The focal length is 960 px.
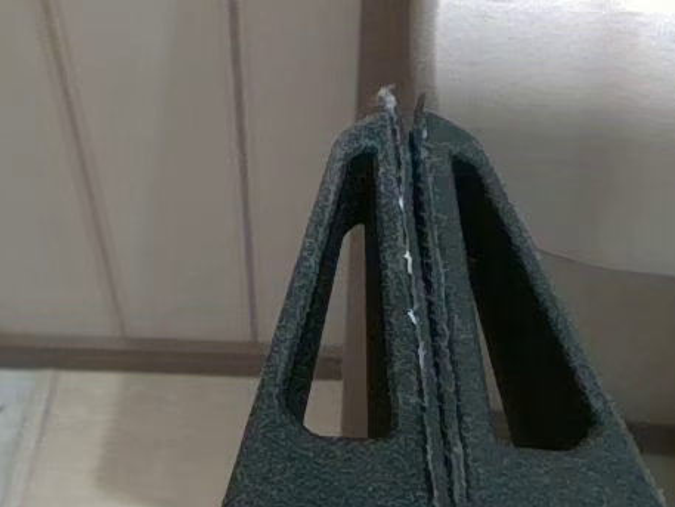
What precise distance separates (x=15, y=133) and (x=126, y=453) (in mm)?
312

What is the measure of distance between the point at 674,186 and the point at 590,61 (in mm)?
27

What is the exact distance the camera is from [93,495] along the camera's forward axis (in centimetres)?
83.2

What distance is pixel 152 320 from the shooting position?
2.802 feet

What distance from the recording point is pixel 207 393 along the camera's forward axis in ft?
2.941

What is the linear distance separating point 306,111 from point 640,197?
0.512 meters

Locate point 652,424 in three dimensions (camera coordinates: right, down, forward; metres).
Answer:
(0.274, 0.149, 0.886)

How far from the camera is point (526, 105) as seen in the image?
14.7cm

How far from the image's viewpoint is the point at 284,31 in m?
0.605

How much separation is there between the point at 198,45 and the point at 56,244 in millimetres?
245

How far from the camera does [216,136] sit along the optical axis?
2.231ft

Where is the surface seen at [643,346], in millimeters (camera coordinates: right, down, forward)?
(239, 71, 791)

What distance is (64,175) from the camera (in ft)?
2.347

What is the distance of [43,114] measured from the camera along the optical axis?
2.197 ft

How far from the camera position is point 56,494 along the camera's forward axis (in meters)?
0.831

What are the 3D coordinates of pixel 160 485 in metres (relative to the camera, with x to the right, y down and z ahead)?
(-0.154, 0.193, 0.840)
